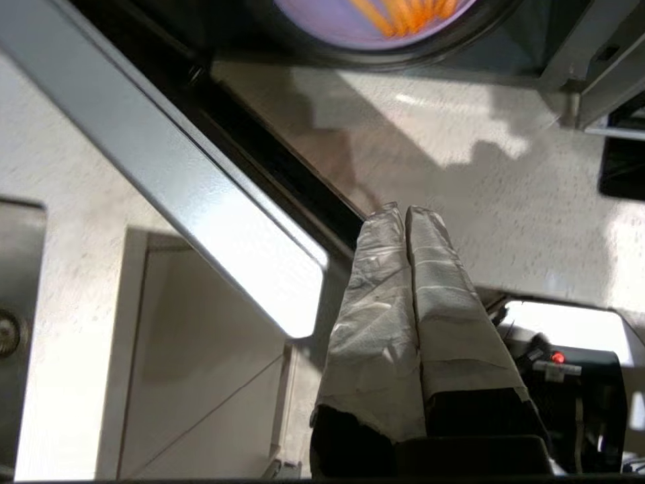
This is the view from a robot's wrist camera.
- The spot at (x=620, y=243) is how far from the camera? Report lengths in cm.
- 37.3 cm
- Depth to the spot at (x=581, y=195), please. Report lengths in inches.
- 14.9 in
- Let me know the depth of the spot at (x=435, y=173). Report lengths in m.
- 0.408 m
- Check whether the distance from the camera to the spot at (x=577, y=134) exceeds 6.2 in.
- Yes
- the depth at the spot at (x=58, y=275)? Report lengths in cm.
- 54.2 cm
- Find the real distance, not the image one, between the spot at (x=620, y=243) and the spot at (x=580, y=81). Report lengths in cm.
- 14.9 cm
